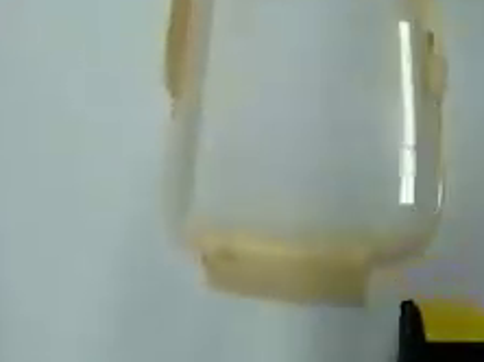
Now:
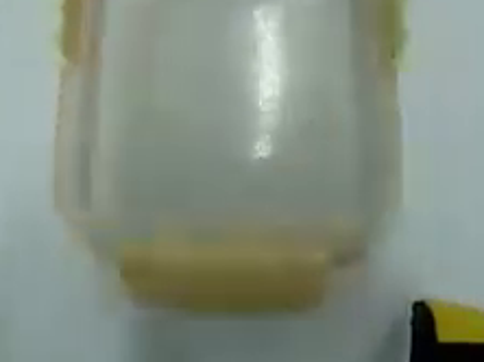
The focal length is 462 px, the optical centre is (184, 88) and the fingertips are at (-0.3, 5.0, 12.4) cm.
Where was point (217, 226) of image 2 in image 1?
[283, 231]
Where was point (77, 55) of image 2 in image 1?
[180, 95]
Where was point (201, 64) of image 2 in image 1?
[276, 97]
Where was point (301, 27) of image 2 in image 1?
[358, 61]
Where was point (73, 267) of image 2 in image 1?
[172, 271]
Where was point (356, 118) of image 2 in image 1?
[402, 137]
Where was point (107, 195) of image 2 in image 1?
[200, 209]
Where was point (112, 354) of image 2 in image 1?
[197, 346]
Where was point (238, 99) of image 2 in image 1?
[305, 124]
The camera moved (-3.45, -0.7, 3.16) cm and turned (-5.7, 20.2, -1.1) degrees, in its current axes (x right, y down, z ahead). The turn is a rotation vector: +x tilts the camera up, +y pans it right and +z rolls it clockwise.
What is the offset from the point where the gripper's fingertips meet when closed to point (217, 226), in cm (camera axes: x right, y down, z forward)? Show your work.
Same point in image 1: (283, 231)
Lens distortion: small
Without the rotation = (283, 231) rotated by (5.7, -20.2, 1.1) degrees = (115, 181)
Shift in x = 115 - 217 = -102 px
Pixels from centre = 115 - 184 = -69 px
Depth = (focal length × move right - pixels from centre × move ahead) / shift = (462 × (-3.45) - (-69) × 3.16) / (-102) = (-1593.9 - (-218.04)) / (-102) = -1375.86 / (-102) = 13.5 cm
Right of the camera = (x - centre x) × depth / focal length = (217 - 184) × 13.5 / 462 = 1.0 cm
Down from the camera = (y - centre y) × depth / focal length = (226 - 88) × 13.5 / 462 = 4.0 cm
From the fingertips = (right, down, depth) - fingertips = (1.0, 4.0, 13.5) - (-0.3, 5.0, 12.4) = (1.3, -1.0, 1.1) cm
Between the fingers? maybe
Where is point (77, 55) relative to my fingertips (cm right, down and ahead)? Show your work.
Same point in image 1: (180, 95)
Lens distortion: small
Without the rotation = (180, 95) rotated by (5.7, -20.2, 1.1) degrees = (9, 46)
Shift in x = 9 - 77 = -68 px
Pixels from centre = 9 - 184 = -175 px
Depth = (focal length × move right - pixels from centre × move ahead) / shift = (462 × (-3.45) - (-175) × 3.16) / (-68) = (-1593.9 - (-553)) / (-68) = -1040.9 / (-68) = 15.3 cm
Right of the camera = (x - centre x) × depth / focal length = (77 - 184) × 15.3 / 462 = -3.5 cm
Down from the camera = (y - centre y) × depth / focal length = (55 - 88) × 15.3 / 462 = -1.1 cm
From the fingertips = (right, down, depth) - fingertips = (-3.5, -1.1, 15.3) - (-0.3, 5.0, 12.4) = (-3.2, -6.1, 2.9) cm
Between the fingers? no
